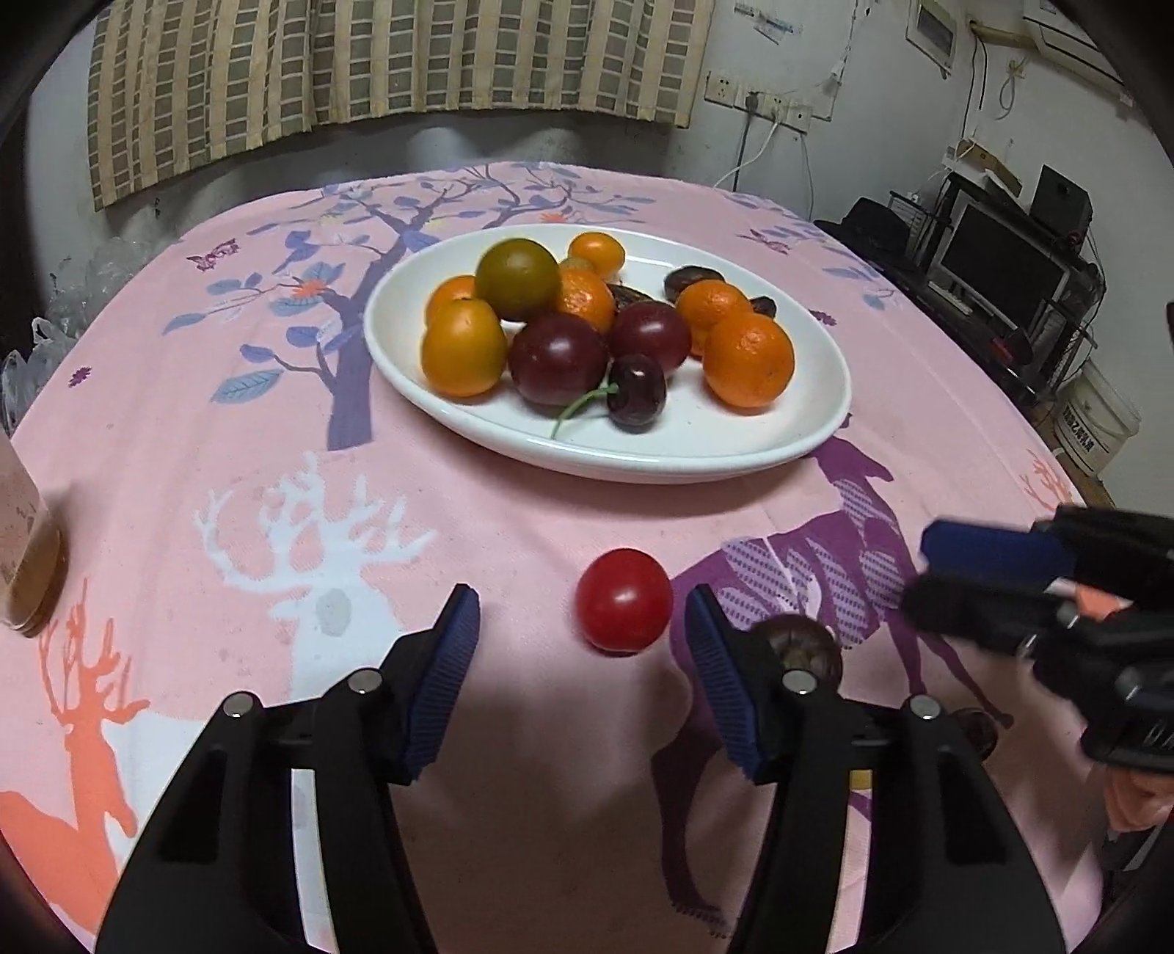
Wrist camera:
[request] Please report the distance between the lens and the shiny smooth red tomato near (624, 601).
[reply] 0.123 meters
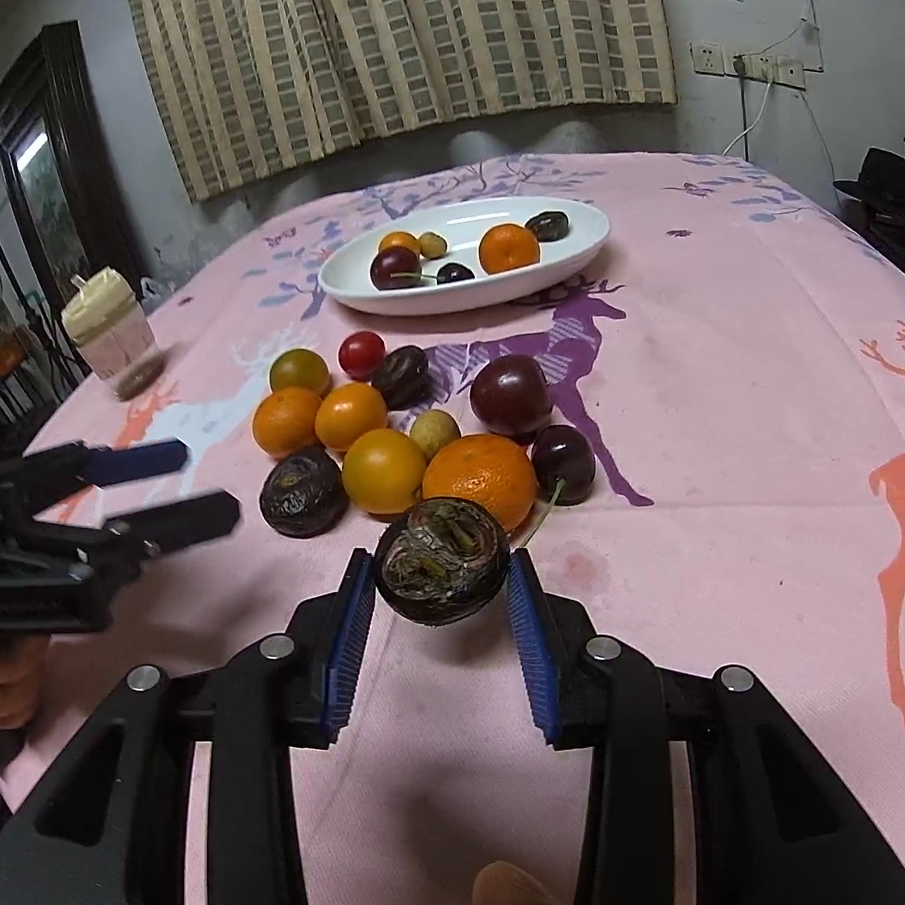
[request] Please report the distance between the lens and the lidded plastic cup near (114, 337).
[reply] 0.344 meters
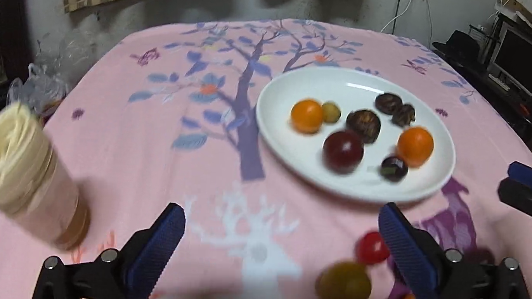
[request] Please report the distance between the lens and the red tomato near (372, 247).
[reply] 0.165 meters
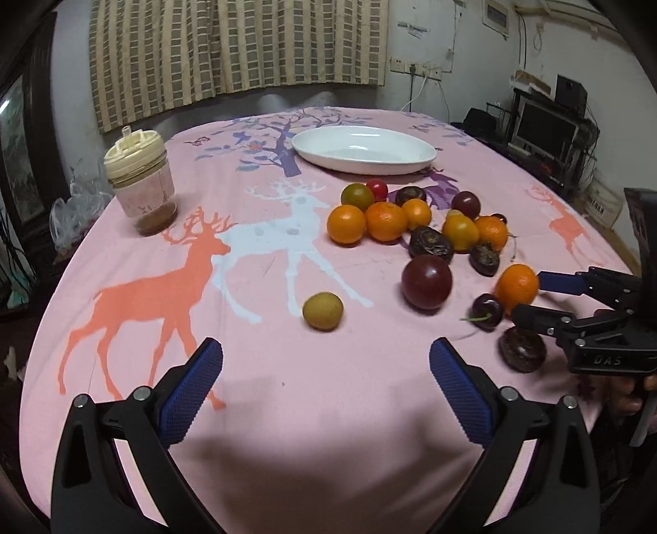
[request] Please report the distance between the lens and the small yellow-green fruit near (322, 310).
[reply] 0.167 meters
